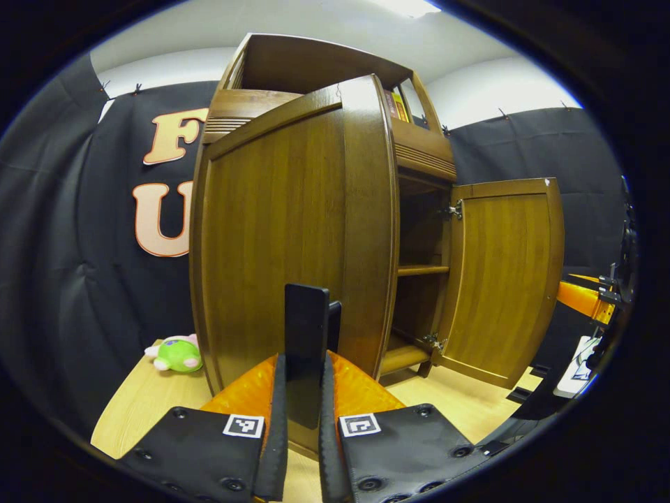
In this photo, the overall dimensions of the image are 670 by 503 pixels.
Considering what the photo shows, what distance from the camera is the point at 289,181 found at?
192 millimetres

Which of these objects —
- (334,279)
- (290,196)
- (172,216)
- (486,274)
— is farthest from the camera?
(172,216)

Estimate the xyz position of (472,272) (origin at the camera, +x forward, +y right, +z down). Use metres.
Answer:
(0.441, 0.317, 0.052)

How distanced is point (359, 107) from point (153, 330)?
1048 mm

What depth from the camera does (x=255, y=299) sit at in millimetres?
222

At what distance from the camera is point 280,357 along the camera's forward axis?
4.94 inches

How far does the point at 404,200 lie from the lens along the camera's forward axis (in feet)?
2.160

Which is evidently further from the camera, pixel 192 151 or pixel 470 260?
pixel 192 151

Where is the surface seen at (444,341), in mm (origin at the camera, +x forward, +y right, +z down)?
(500, 302, 263)

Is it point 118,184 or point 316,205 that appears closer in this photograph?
point 316,205

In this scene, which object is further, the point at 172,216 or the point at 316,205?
the point at 172,216

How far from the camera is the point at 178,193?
650mm

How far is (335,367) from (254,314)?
14.0 cm

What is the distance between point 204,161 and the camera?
271 mm

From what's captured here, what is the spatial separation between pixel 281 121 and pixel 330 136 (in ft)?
0.228

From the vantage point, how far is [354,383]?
0.097 metres

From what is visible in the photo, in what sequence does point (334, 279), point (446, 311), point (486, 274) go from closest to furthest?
point (334, 279) < point (486, 274) < point (446, 311)

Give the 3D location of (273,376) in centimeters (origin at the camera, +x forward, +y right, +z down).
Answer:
(10.1, -3.0, 7.8)

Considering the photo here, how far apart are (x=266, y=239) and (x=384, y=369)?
48.9 centimetres

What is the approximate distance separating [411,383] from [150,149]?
132.3cm

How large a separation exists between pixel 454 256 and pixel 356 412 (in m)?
0.501

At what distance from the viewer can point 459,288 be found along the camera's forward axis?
0.469 m

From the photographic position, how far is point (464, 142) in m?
1.127
